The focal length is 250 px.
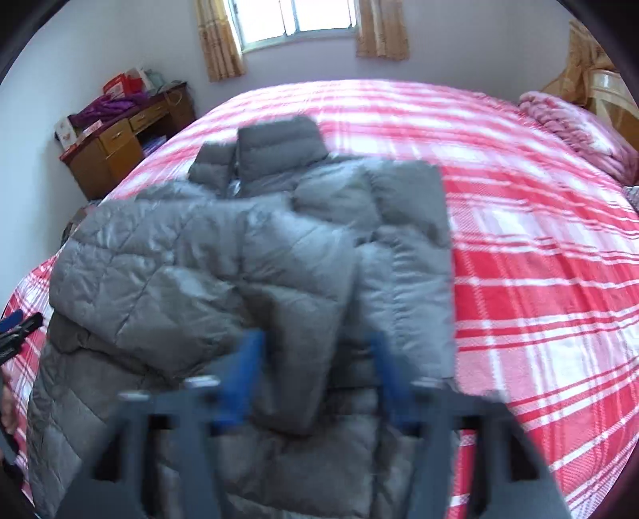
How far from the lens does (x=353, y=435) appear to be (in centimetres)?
10.1

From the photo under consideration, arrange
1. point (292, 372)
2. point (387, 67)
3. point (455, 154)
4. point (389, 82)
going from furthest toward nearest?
point (387, 67) > point (389, 82) > point (455, 154) > point (292, 372)

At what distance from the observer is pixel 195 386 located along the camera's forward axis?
0.221 feet

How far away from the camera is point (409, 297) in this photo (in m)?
0.138

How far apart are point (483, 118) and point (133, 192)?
895 millimetres

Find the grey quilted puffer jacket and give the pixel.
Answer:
[248, 279]

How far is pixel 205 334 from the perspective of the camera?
0.120m

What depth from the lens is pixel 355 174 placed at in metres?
0.204

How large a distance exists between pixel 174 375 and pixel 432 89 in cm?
115.6

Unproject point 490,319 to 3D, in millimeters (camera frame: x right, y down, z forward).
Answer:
(137, 37, 150)

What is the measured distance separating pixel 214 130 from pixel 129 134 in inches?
48.78

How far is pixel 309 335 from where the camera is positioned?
0.111 metres

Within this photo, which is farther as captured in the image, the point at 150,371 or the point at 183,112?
the point at 183,112

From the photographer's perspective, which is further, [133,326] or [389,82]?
[389,82]

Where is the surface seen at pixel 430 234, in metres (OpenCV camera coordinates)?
(0.090, -0.029, 0.170)

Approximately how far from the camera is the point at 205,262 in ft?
0.446

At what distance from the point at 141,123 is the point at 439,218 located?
1951mm

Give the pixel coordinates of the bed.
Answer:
(538, 279)

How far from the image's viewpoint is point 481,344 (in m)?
0.140
